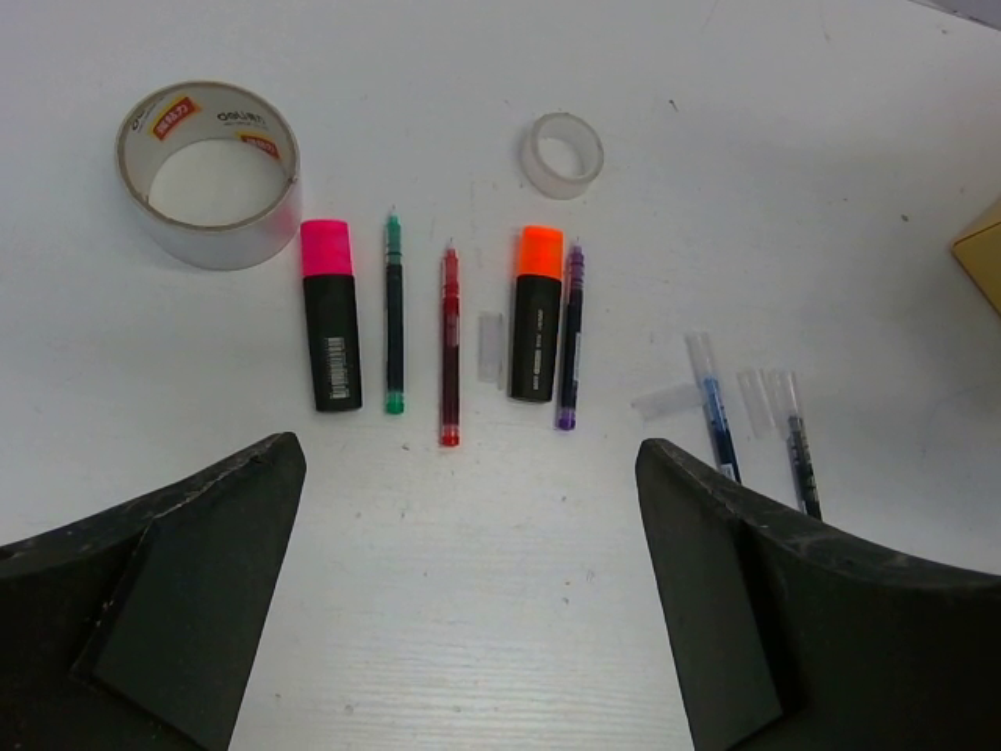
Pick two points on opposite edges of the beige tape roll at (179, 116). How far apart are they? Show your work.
Real size ≈ 9.3 cm
Edge pixels: (208, 82), (208, 268)
Size in the image = 268 - 82 = 186 px
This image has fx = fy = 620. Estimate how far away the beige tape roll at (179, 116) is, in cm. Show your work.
Depth = focal length × real size / size in the image = 620 × 9.3 / 186 = 31.0 cm
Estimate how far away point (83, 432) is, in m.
0.297
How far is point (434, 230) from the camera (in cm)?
36.7
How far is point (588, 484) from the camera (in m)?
0.356
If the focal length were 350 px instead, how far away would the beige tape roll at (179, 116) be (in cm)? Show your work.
Depth = focal length × real size / size in the image = 350 × 9.3 / 186 = 17.5 cm
